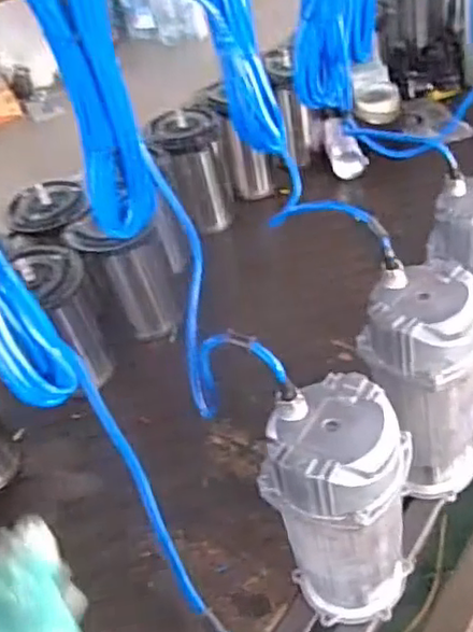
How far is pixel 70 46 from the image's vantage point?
71.5 cm

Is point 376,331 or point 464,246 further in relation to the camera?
point 464,246

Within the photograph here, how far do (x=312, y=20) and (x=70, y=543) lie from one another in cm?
82.0

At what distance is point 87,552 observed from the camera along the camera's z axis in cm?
91.7

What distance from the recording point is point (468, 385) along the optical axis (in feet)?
2.373

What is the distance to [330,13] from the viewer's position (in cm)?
101.5

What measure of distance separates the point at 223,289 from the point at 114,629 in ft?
2.622

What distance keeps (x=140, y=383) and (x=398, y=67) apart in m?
1.118

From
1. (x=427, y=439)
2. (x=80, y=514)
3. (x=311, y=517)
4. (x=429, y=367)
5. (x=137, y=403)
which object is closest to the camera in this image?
(x=311, y=517)

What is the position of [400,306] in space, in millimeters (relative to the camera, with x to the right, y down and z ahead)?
(177, -8, 700)

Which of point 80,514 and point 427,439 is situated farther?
point 80,514

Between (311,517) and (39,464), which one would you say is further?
(39,464)

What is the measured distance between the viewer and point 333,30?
1028mm

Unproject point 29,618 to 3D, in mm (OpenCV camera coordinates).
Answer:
(-133, 200, 447)

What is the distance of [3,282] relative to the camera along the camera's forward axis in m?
0.610

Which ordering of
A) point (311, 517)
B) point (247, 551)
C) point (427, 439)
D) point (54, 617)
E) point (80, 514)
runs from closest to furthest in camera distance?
1. point (54, 617)
2. point (311, 517)
3. point (427, 439)
4. point (247, 551)
5. point (80, 514)

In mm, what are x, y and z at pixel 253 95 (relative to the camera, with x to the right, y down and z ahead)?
(29, -274, 902)

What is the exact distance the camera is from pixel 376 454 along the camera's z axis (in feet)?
1.866

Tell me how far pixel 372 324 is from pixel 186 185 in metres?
0.754

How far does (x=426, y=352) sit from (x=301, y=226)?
2.618 feet

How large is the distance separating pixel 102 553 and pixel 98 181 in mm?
477

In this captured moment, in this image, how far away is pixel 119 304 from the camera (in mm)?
1157

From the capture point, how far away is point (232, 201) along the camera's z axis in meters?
1.502
